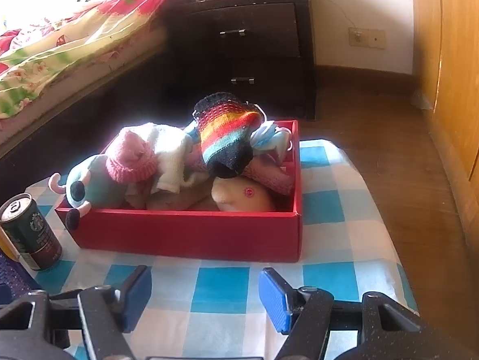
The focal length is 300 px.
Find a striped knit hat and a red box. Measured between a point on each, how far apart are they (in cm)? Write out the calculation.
Striped knit hat: pixel (227, 121), depth ≈ 27.4 cm
Red box: pixel (250, 237), depth ≈ 28.4 cm
Difference in the image plane ≈ 11.0 cm
Depth difference = 28.4 - 27.4 = 1.0 cm
Distance = √(difference in the image plane² + depth difference²) = √(11.0² + 1.0²) = 11.0 cm
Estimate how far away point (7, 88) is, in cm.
55.9
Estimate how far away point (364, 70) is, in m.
1.136
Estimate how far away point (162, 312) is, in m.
0.282
